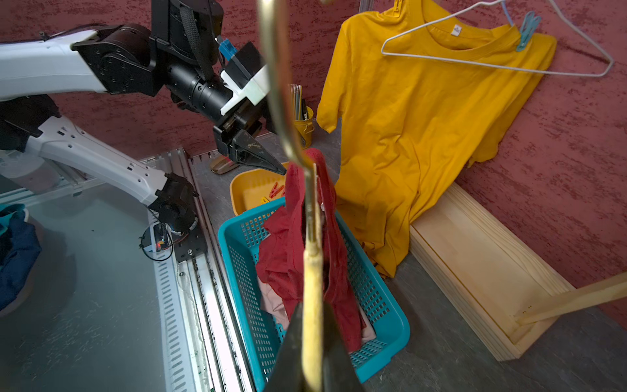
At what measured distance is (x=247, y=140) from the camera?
0.944 feet

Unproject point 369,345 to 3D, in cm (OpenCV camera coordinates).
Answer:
(11.3, 27.1, 41.5)

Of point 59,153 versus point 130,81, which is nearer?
point 130,81

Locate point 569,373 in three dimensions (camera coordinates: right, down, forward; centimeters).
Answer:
(51.3, 33.4, 43.3)

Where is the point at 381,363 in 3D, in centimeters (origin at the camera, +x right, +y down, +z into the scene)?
(11.4, 25.2, 34.6)

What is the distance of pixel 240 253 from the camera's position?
517 millimetres

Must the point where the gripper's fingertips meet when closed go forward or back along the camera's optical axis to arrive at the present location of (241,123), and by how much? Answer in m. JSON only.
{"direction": "forward", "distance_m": 0.198}

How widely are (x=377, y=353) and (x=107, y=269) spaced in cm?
61.2

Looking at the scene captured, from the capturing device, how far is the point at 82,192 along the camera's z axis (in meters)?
0.646

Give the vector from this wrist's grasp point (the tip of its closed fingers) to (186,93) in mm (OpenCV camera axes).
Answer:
(-170, -177, 208)

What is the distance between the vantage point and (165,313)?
469 mm

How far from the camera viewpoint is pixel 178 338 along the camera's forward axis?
1.454 ft

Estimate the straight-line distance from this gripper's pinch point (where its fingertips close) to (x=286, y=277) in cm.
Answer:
32.8

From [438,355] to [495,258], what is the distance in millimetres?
292

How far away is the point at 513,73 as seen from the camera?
43.7cm

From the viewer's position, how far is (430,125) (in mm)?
554

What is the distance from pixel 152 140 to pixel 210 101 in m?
0.565

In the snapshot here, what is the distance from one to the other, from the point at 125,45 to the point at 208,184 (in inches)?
18.05

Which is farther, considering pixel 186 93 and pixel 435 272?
pixel 435 272

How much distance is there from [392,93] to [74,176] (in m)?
0.914

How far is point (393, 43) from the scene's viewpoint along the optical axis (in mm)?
440

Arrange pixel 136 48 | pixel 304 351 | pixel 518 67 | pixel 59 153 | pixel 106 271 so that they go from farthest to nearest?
pixel 106 271 > pixel 518 67 > pixel 59 153 > pixel 136 48 > pixel 304 351

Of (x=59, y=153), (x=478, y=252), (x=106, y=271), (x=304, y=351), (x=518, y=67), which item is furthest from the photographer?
(x=478, y=252)

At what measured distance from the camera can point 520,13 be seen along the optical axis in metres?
0.452

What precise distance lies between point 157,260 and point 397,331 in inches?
21.52

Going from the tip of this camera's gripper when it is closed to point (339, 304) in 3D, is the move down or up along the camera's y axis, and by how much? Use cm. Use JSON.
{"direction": "down", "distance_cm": 14.8}

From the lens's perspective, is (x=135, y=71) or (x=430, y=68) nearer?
(x=135, y=71)
